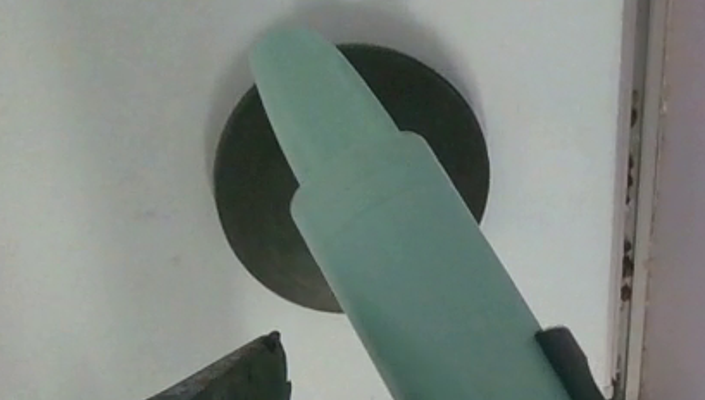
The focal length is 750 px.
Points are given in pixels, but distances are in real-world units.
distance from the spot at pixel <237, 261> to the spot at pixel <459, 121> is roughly 109 millimeters
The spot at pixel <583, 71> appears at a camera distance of 327 millimeters.
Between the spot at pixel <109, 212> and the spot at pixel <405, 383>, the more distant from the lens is the spot at pixel <109, 212>.
